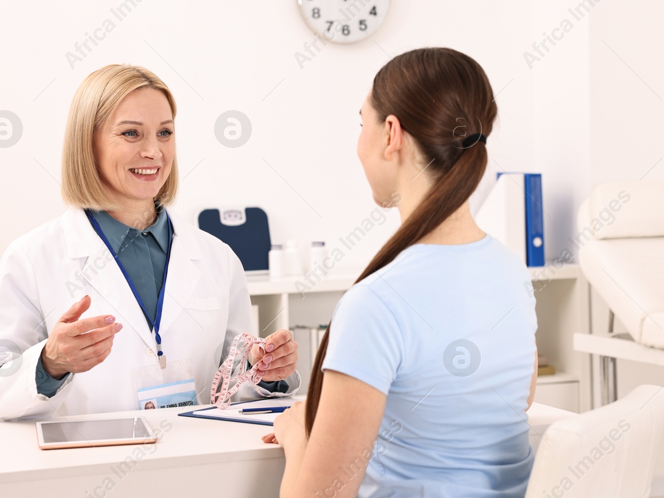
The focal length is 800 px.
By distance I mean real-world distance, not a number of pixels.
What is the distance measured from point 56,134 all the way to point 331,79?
44.0 inches

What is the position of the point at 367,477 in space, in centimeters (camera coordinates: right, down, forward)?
(5, 33, 114)

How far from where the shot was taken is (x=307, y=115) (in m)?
3.32

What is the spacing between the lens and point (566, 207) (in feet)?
11.1

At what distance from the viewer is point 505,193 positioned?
313 cm

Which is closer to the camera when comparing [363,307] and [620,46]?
[363,307]

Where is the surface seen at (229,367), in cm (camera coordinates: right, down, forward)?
(-20, 24, 159)

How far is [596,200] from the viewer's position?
9.08ft

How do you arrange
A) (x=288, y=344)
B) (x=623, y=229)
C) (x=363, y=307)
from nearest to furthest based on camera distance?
1. (x=363, y=307)
2. (x=288, y=344)
3. (x=623, y=229)

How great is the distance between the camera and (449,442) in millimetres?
1081

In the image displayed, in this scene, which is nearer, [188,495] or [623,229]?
[188,495]

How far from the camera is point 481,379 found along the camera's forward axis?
1075mm

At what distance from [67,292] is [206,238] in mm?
365

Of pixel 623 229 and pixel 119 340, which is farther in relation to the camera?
pixel 623 229

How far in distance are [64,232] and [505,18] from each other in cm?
246

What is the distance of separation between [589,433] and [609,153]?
2.52 meters

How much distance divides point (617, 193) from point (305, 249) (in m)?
1.24

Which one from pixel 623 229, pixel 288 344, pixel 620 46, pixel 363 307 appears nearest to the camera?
pixel 363 307

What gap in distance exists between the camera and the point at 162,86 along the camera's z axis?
74.3 inches

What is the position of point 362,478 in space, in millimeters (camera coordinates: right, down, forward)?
(42, 317, 1101)

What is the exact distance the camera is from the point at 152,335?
172 cm

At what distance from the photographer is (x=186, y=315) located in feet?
5.83

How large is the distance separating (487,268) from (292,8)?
8.02 ft
